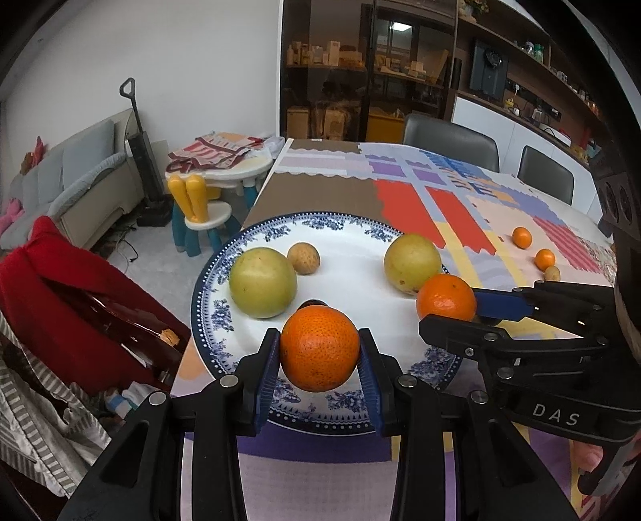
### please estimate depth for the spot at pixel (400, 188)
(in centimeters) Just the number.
36.9

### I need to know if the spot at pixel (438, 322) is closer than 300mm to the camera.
Yes

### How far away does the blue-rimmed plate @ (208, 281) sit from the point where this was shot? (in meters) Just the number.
0.184

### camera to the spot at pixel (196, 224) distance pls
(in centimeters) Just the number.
110.7

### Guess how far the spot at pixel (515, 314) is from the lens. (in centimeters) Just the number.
11.7

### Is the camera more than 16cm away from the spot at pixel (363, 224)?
Yes

